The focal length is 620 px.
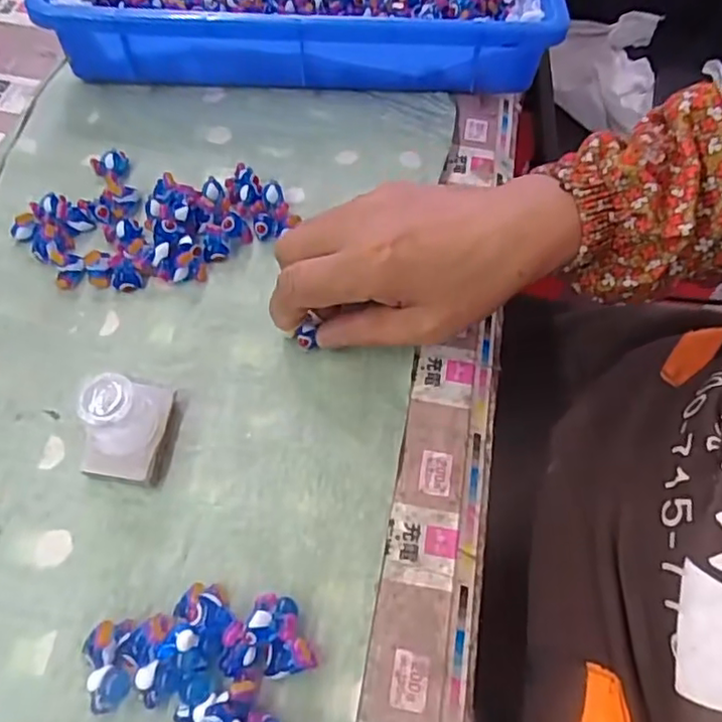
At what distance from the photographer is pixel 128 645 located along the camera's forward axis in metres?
0.273

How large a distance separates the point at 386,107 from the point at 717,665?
38.8 cm

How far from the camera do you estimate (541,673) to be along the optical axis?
32.5 centimetres

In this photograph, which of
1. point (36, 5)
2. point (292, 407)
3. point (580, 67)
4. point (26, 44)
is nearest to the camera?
point (292, 407)

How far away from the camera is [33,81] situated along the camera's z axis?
450 mm

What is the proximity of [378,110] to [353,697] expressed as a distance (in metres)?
0.372

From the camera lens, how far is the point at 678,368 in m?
0.397

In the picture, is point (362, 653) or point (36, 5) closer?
point (362, 653)

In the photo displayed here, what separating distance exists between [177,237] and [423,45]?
0.208 m

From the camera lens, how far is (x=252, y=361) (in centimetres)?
35.3

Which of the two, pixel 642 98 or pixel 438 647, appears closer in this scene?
pixel 438 647

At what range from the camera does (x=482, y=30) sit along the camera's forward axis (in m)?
0.401

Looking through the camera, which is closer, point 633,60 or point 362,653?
point 362,653

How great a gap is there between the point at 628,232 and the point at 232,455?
234mm

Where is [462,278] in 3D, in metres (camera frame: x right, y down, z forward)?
(0.049, -0.040, 0.301)

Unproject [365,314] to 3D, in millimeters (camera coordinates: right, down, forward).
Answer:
(2, -25, 328)

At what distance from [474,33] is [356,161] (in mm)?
113

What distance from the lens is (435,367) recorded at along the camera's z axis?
1.171 feet

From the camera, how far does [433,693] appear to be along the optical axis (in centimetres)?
28.2

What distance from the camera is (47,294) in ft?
1.203

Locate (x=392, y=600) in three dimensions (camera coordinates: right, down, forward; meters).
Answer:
(0.015, 0.112, 0.298)

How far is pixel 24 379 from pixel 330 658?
0.218 metres

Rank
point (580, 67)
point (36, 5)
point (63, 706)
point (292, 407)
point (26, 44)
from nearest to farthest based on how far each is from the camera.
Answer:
point (63, 706) → point (292, 407) → point (36, 5) → point (26, 44) → point (580, 67)
